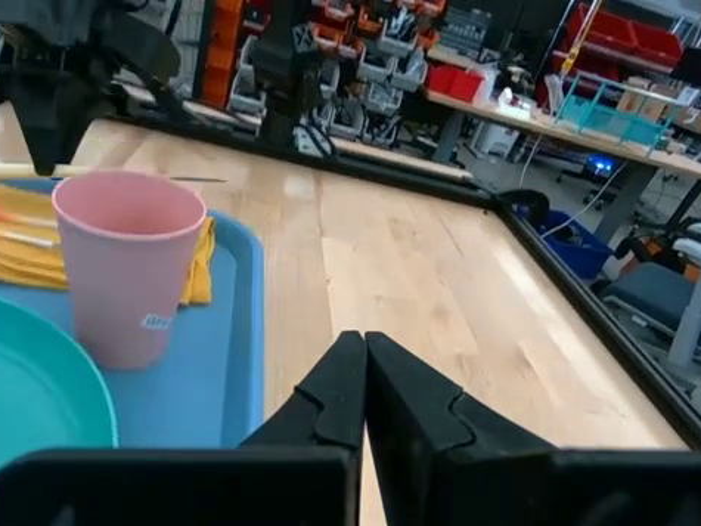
### I'd like the distance from the camera to the pink cup @ (132,216). Report lengths in inches.
roughly 11 in

### Tell me how long the pink cup @ (132,216) is, end to end. Report lengths in inches.
roughly 5 in

### What width must the gripper clear to close on the pink cup @ (132,216) in inches?
roughly 3 in

